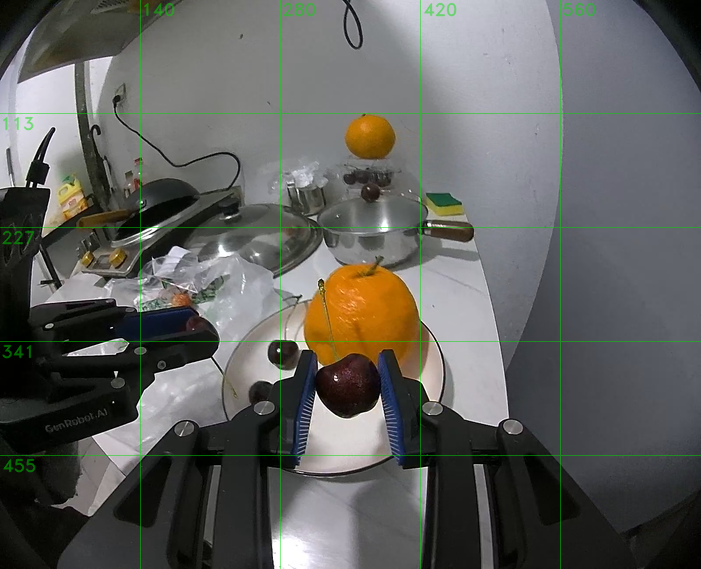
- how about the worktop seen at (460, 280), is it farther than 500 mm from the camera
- no
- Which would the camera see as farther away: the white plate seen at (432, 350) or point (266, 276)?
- point (266, 276)
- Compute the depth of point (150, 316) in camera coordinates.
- 136 mm
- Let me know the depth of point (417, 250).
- 380 mm
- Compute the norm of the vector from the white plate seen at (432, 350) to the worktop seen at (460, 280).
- 161 mm
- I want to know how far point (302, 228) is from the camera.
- 473 mm
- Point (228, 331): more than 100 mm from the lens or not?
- yes
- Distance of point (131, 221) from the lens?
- 518 mm
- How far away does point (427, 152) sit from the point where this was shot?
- 548 mm
